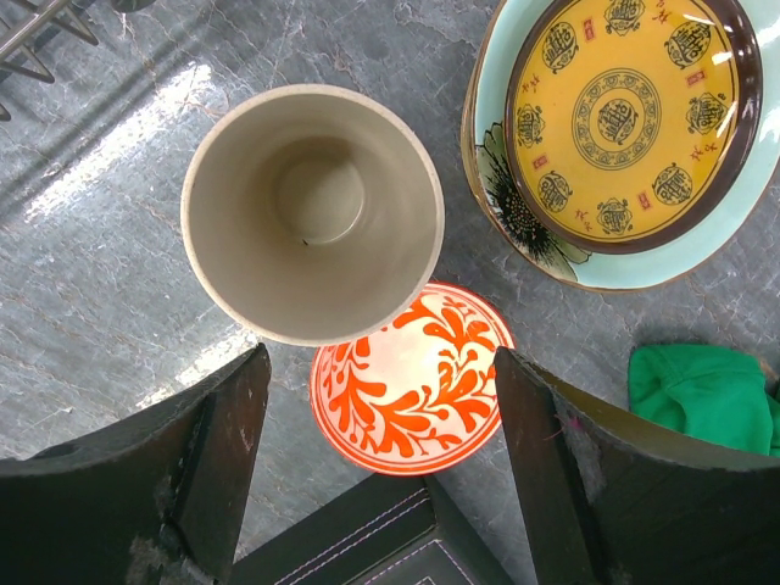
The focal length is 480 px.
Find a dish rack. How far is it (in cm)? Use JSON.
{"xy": [26, 66], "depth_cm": 24.2}
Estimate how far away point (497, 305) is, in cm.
31.7
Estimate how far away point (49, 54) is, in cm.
24.2
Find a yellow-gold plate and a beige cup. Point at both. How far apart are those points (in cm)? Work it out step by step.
Yellow-gold plate: pixel (635, 96), depth ≈ 26.7 cm
Beige cup: pixel (312, 201), depth ≈ 28.1 cm
Difference across the image ≈ 19.3 cm
Depth difference = 28.1 - 26.7 = 1.4 cm
Distance = √(difference across the image² + depth difference²) = √(19.3² + 1.4²) = 19.4 cm
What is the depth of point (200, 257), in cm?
15.7
